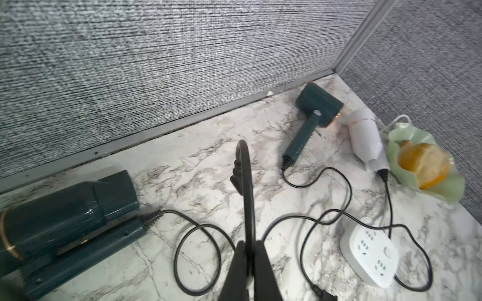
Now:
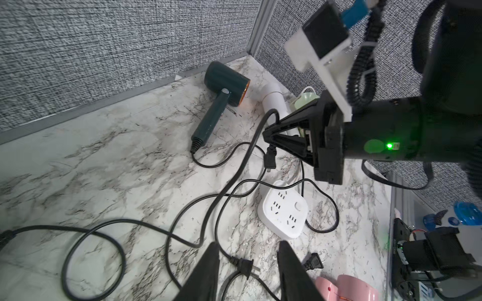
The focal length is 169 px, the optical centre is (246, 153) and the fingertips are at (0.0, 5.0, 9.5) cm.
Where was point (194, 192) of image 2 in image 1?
[282, 208]
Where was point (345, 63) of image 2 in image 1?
out of view
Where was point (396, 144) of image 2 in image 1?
out of view
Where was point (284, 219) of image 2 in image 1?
[371, 262]
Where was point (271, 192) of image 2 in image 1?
[359, 229]
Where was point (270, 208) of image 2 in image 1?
[358, 246]
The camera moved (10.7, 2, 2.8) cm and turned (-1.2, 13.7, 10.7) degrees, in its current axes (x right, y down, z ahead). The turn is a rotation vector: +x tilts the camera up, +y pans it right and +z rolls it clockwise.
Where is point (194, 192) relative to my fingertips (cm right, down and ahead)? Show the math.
In image 1: (282, 208)
Lens distortion: small
With the camera's turn undone = (282, 208) rotated by (1.2, -13.7, -10.7) degrees = (250, 199)
Shift in x = 250 - 194 = 56 px
Pixels from centre = 250 - 246 = 4 px
Depth = (focal length × move right - pixels from centre × move ahead) / shift = (169 × 10.7 - 4 × 2.8) / 56 = (1808.3 - 11.2) / 56 = 1797.1 / 56 = 32.1 cm
Right of the camera ≈ -9.9 cm
Down from the camera ≈ 7.0 cm
Offset = (right, down, depth) - fingertips = (-9.9, 7.0, 32.1) - (0.0, 5.0, 9.5) = (-9.9, 2.0, 22.6) cm
Would closing now pinch that exact spot? no
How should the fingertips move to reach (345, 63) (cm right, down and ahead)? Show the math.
In image 1: out of view, so can't triangulate
Depth by eye ≈ 13.4 cm
Right of the camera ≈ 7.9 cm
Down from the camera ≈ -6.7 cm
Offset = (right, down, depth) - fingertips = (7.9, -6.7, 13.4) - (0.0, 5.0, 9.5) = (7.9, -11.7, 3.9) cm
Would closing now pinch that exact spot? no
